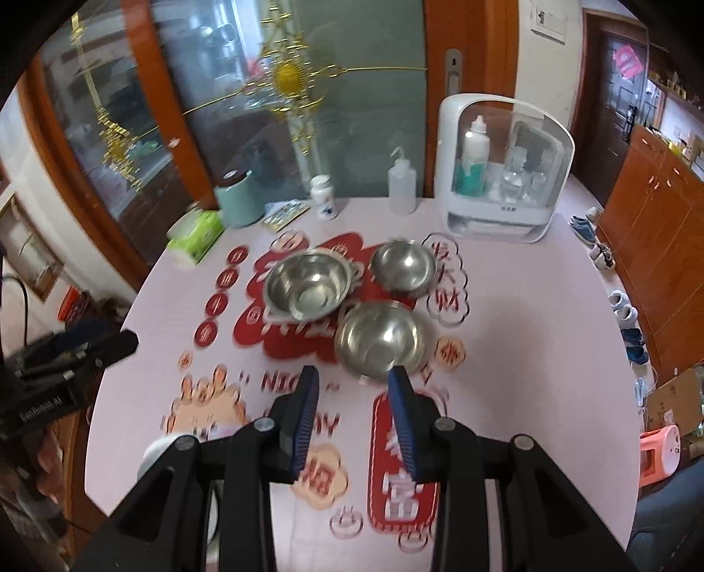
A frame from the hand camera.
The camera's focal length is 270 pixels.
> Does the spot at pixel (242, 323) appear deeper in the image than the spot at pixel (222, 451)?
Yes.
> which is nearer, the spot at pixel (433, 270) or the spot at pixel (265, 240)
The spot at pixel (433, 270).
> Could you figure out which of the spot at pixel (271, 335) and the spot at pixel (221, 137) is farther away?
The spot at pixel (221, 137).
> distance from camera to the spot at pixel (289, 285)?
47.6 cm.
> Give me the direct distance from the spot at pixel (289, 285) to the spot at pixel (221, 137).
46.8 cm.
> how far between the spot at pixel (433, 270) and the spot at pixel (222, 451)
39.9 cm.
